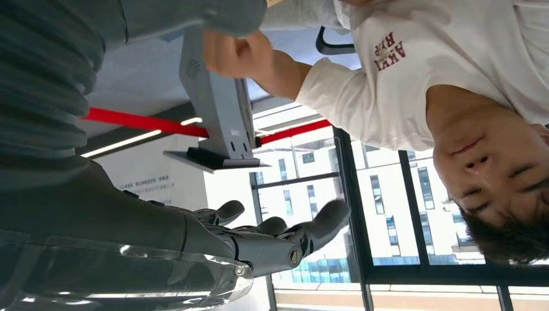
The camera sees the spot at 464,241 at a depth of 7.6 feet.
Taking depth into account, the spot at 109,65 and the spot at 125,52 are 0.7 feet apart.
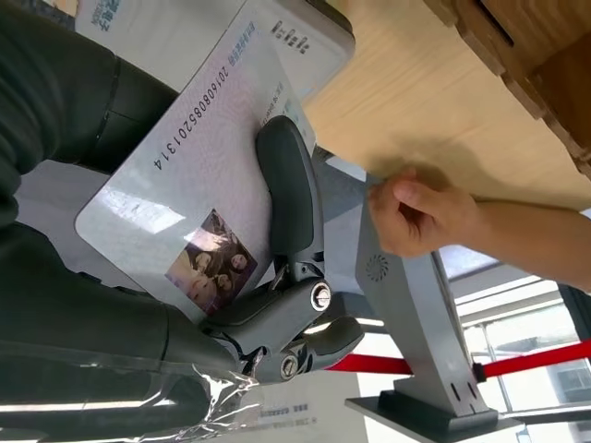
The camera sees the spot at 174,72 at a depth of 0.7 feet.
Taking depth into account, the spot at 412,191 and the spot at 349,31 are 0.5 feet apart.
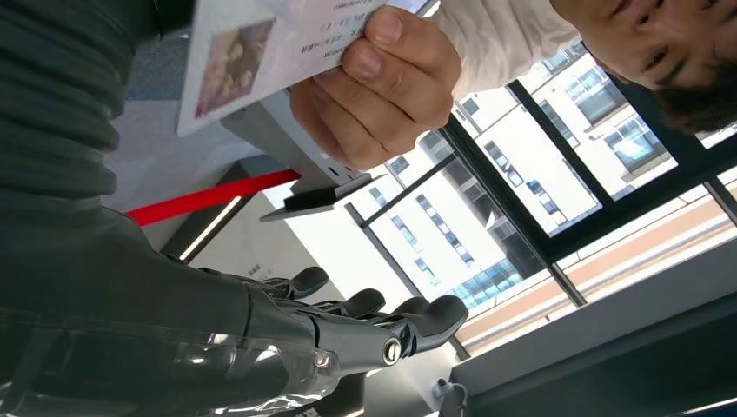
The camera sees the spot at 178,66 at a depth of 5.6 feet.
